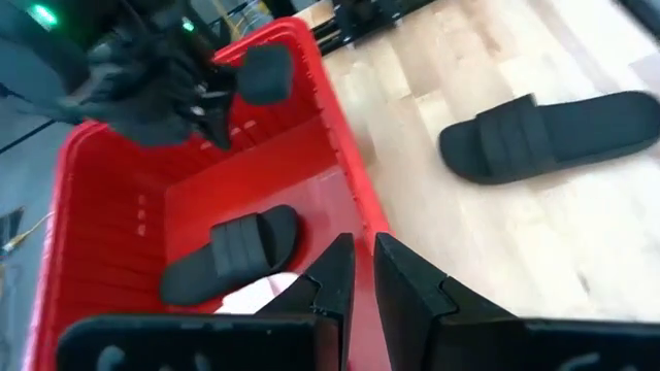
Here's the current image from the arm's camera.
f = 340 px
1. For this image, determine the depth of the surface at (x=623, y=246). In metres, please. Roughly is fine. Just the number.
0.40
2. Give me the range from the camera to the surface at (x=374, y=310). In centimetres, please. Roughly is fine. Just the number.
48
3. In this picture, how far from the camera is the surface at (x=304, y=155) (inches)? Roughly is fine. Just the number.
25
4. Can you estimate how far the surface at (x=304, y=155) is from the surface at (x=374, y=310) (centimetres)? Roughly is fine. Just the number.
30
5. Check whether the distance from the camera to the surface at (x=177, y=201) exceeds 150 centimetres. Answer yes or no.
No
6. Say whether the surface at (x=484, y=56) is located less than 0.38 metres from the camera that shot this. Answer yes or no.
No
